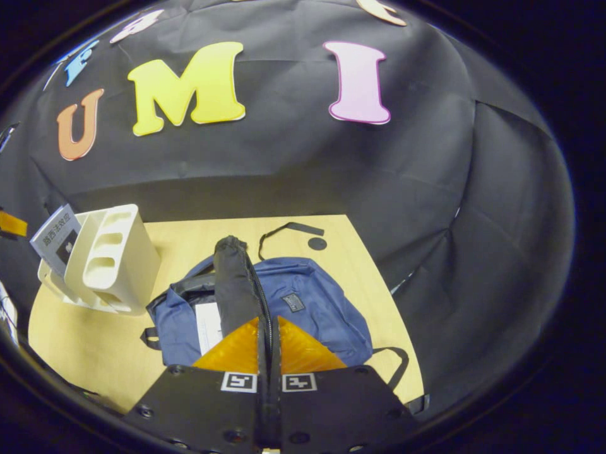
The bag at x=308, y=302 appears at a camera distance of 38.5 centimeters.
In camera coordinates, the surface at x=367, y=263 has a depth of 55.4 centimeters.
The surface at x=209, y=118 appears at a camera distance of 45.0 centimeters.
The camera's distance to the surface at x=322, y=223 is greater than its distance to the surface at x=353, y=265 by 16.1 centimeters.
